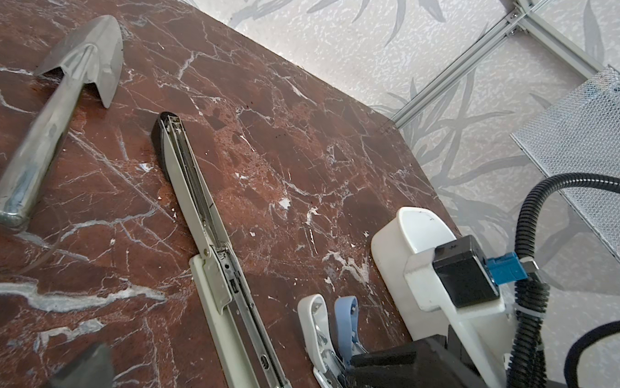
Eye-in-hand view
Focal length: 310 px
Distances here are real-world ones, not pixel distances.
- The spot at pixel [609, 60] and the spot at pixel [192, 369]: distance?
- Estimated: 94 centimetres.
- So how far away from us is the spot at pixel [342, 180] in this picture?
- Around 53 centimetres.
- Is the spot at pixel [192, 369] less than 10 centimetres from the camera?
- no
